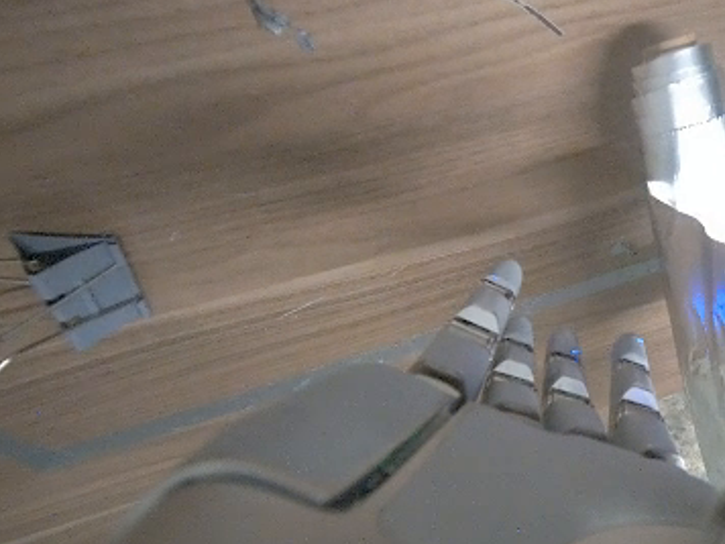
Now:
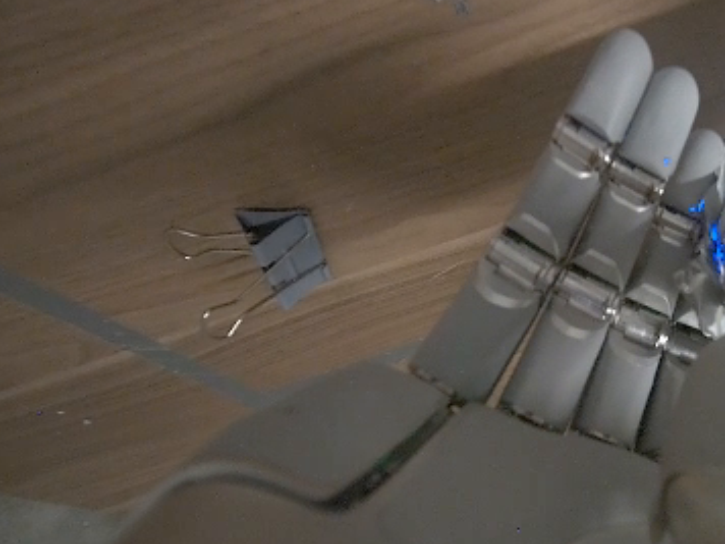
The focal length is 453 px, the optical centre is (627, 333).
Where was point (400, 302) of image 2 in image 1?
[243, 342]
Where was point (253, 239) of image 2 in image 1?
[35, 268]
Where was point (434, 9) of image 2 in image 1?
[273, 40]
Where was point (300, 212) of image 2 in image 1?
[105, 240]
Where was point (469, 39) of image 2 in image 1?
[315, 74]
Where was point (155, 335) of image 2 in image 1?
out of view
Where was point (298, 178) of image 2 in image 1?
[102, 201]
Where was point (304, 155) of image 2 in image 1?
[110, 178]
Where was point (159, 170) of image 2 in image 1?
out of view
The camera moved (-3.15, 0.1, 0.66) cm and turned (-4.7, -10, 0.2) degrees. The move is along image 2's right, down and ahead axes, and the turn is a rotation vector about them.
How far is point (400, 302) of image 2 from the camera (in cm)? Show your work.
In image 1: (243, 342)
Lens distortion: small
Corrected for the turn = (243, 342) rotated by (4.7, 10, -0.2) degrees = (362, 307)
Shift in x = 362 − 400 = -38 px
Pixels from centre = 362 − 627 = -265 px
Depth = (focal length × move right − pixels from centre × move ahead) / shift = (453 × (-3.15) − (-265) × 0.66) / (-38) = (-1426.95 − (-174.9)) / (-38) = -1252.05 / (-38) = 32.9 cm
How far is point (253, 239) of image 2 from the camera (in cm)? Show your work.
In image 1: (35, 268)
Lens distortion: small, but non-square pixels can throw off triangulation
Estimated depth ≈ 23.7 cm
